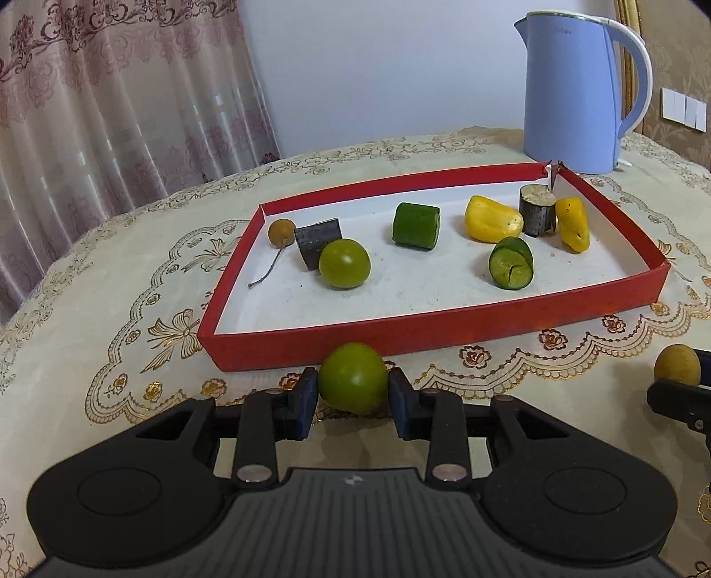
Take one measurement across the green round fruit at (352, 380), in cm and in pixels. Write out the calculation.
True span ≈ 3.0 cm
Edges: (348, 411), (359, 343)
Span in the image = √((359 − 348)² + (411 − 343)²) = 69 px
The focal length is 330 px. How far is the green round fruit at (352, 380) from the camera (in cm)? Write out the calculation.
Depth = focal length × true span ÷ span in the image = 330 × 3.0 ÷ 69 = 14.3 cm
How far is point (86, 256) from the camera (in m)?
0.44
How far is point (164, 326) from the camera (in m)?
0.25
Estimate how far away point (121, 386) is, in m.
0.20
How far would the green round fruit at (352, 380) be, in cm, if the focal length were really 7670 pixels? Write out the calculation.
Depth = focal length × true span ÷ span in the image = 7670 × 3.0 ÷ 69 = 333.5 cm
